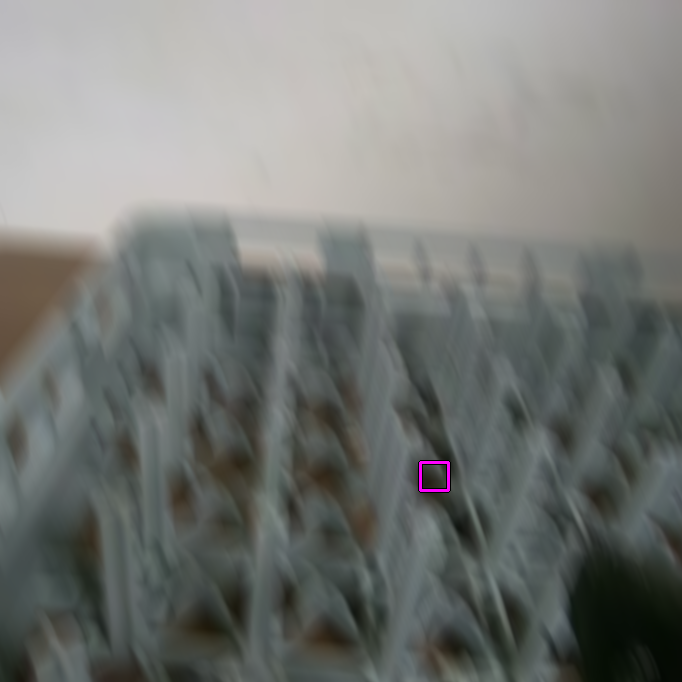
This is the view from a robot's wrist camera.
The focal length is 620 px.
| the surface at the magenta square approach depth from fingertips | 8 in |
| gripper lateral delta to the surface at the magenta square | right 3 in |
